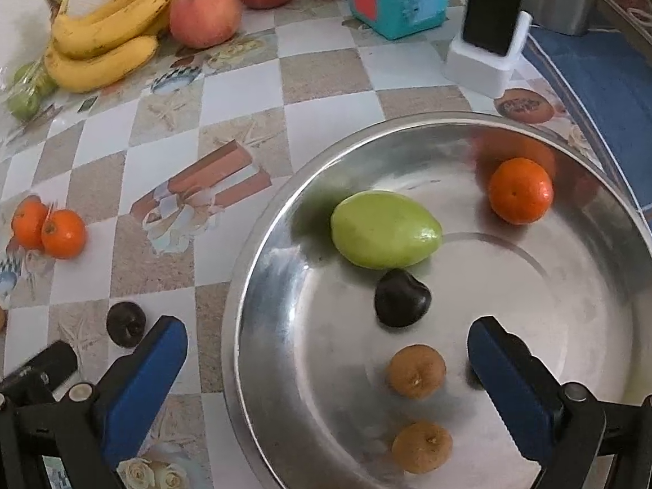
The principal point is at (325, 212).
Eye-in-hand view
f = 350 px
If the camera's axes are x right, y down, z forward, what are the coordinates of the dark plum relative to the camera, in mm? 35, 35, 151
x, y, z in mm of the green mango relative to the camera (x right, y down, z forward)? 28, 7, 154
